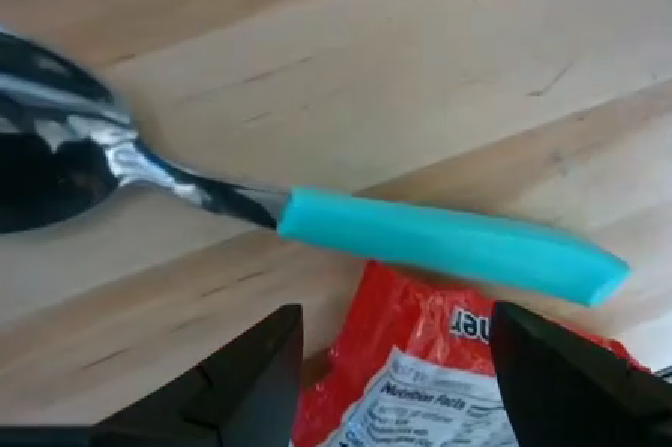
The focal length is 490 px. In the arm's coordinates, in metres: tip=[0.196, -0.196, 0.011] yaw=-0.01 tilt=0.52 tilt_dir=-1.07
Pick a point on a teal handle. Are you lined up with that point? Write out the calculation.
Teal handle: at (503, 249)
Spot straight below the gripper: (393, 306)
Error right in the picture ≈ 0.028 m
Error up in the picture ≈ 0.009 m
Picture right, in the arm's axes = (cos(yaw), sin(yaw)) = (cos(-0.01), sin(-0.01)) = (1.000, -0.010)
Picture up, in the arm's axes = (-sin(yaw), cos(yaw)) = (0.010, 1.000)
Move = error right × picture right + error up × picture up = 0.028 × (1.000, -0.010) + 0.009 × (0.010, 1.000) = (0.028, 0.009) m
New position = tip + move = (0.196, -0.196) + (0.028, 0.009) = (0.224, -0.187) m
Length of the move = √(0.028² + 0.009²) = 0.029 m
Lined up (within 0.02 m)? 0.029 ≥ 0.02, so no
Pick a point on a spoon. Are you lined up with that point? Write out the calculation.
Spoon: at (9, 144)
Spot straight below the gripper: (393, 306)
Error right in the picture ≈ -0.060 m
Error up in the picture ≈ 0.049 m
Picture right, in the arm's axes = (cos(yaw), sin(yaw)) = (cos(-0.01), sin(-0.01)) = (1.000, -0.010)
Picture up, in the arm's axes = (-sin(yaw), cos(yaw)) = (0.010, 1.000)
Move = error right × picture right + error up × picture up = -0.060 × (1.000, -0.010) + 0.049 × (0.010, 1.000) = (-0.060, 0.050) m
New position = tip + move = (0.196, -0.196) + (-0.060, 0.050) = (0.136, -0.146) m
Length of the move = √((-0.060)² + 0.050²) = 0.078 m
Lined up (within 0.02 m)? 0.078 ≥ 0.02, so no
